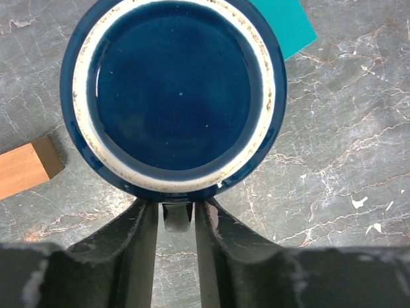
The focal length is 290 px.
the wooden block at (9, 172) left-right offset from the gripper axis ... 96 millimeters to the left
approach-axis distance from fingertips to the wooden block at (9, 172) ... 18 millimeters
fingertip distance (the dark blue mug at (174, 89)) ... 63 millimeters
